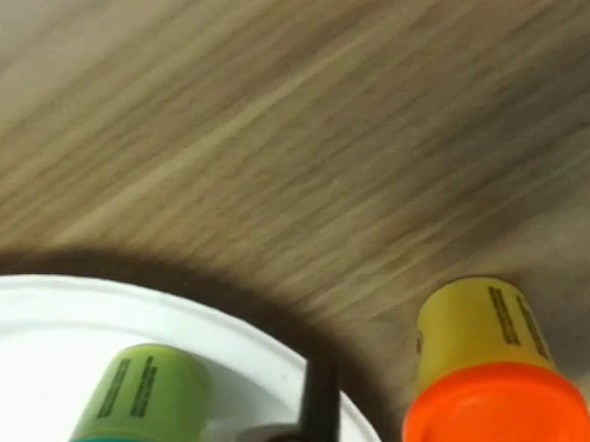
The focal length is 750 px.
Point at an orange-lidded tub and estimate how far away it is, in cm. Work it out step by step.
Position in the image: (493, 384)
Endpoints: (413, 392), (579, 392)
Apparent size = 579 - 413 = 166 px
Actual size ~ 4.3 cm
Depth = focal length * actual size / apparent size = 750 * 4.3 / 166 = 19.4 cm
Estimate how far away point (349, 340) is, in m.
0.25
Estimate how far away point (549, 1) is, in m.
0.19
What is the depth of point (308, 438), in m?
0.12
